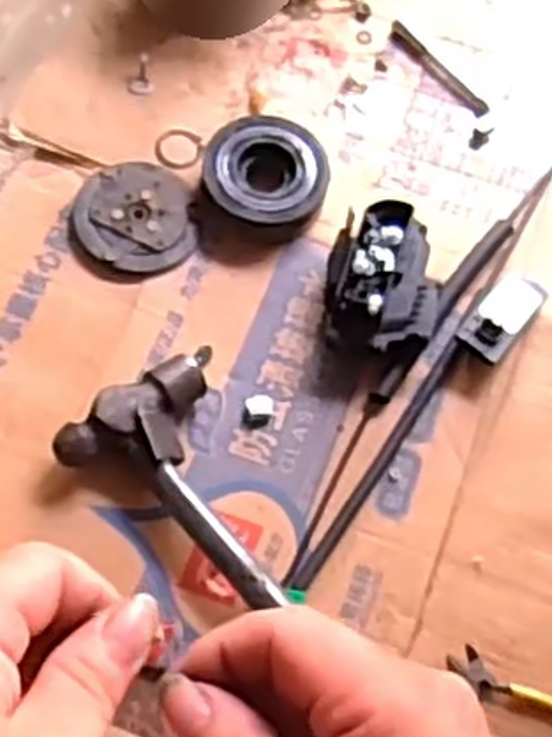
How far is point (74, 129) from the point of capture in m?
0.929

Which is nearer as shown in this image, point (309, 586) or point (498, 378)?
point (309, 586)

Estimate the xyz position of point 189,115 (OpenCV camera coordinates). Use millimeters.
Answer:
(-76, -223, 951)

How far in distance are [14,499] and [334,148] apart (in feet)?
1.362

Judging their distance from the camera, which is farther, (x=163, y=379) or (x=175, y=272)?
(x=175, y=272)

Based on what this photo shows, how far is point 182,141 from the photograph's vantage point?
93.8cm

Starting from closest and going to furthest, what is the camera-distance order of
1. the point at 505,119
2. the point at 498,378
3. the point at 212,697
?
the point at 212,697 < the point at 498,378 < the point at 505,119

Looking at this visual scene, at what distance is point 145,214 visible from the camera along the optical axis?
0.887 metres

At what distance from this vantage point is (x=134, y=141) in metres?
0.929

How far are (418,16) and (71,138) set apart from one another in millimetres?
354

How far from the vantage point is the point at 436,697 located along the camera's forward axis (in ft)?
0.893

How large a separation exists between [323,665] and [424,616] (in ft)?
1.683

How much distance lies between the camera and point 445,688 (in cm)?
27.6

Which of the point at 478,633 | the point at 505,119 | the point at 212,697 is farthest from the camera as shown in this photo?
the point at 505,119

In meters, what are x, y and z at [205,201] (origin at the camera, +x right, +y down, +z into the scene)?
(-0.059, -0.139, 0.901)

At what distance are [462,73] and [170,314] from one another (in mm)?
376

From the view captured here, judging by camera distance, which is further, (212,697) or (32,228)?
(32,228)

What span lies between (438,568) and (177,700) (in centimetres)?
51.3

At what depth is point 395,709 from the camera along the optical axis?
267mm

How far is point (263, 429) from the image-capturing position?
826mm

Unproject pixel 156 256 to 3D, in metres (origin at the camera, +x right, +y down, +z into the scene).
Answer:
(-0.097, -0.091, 0.875)

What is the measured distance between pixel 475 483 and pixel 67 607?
0.555 meters

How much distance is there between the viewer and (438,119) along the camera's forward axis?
977 millimetres
